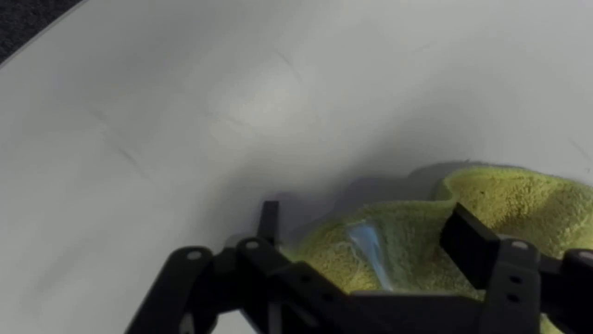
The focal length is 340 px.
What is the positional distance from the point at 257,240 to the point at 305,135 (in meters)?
0.066

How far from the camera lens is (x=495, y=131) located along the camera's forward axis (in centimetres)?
17.2

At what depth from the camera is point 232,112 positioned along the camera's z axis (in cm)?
16.6

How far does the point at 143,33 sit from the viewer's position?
0.161 metres

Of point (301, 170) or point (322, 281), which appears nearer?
point (322, 281)

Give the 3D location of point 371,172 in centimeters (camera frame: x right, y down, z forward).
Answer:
(3.7, 0.2, 17.1)

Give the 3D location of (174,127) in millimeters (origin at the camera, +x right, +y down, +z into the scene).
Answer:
(-60, -20, 166)

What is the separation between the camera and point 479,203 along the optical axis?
16.0 centimetres

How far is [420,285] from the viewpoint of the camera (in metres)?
0.155

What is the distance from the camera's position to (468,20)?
167 mm

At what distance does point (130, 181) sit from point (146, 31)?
0.072 meters

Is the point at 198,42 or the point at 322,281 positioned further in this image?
the point at 198,42

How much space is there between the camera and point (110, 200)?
16.7cm

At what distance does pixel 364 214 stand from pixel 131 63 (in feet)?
0.429

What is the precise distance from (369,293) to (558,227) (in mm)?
116

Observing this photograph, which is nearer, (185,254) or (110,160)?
(185,254)

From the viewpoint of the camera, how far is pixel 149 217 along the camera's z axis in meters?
0.169

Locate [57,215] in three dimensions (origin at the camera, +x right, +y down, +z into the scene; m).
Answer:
(-0.118, 0.023, 0.167)

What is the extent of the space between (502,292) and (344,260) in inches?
2.99

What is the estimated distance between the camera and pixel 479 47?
0.553ft

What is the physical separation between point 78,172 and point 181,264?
0.317 feet
